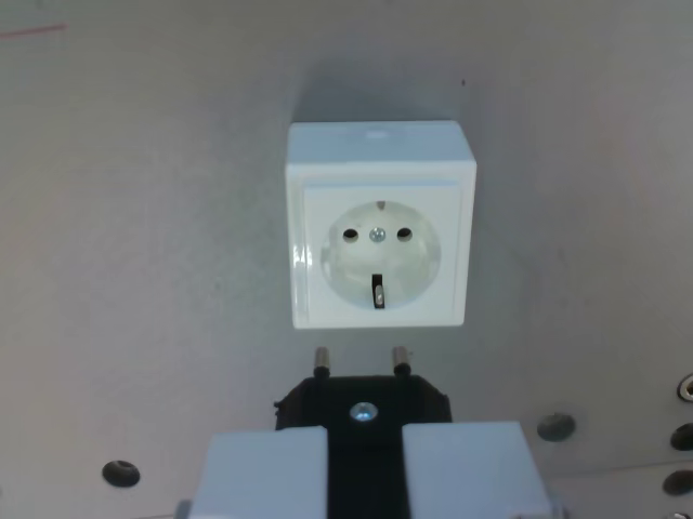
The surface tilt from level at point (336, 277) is 65°.
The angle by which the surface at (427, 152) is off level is 87°.
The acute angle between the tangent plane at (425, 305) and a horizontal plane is 7°.
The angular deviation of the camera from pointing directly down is 26°.
